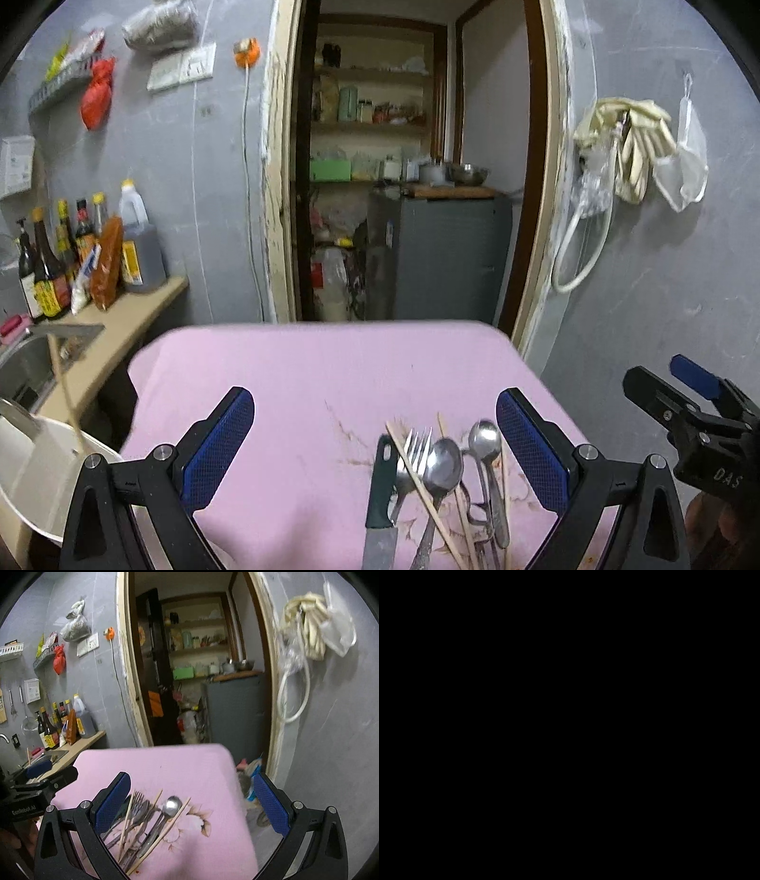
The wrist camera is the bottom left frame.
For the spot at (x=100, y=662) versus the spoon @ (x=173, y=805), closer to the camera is the spoon @ (x=173, y=805).
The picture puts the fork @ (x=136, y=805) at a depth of 26 cm.
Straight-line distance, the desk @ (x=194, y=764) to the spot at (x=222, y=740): 80 cm.
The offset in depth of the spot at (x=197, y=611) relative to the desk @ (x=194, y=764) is 114 cm.
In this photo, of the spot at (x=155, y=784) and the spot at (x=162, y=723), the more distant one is the spot at (x=162, y=723).
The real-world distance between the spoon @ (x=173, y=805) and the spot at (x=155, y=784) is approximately 8 cm.
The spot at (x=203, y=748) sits 41 cm from the camera.
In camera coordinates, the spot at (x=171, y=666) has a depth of 183 cm.
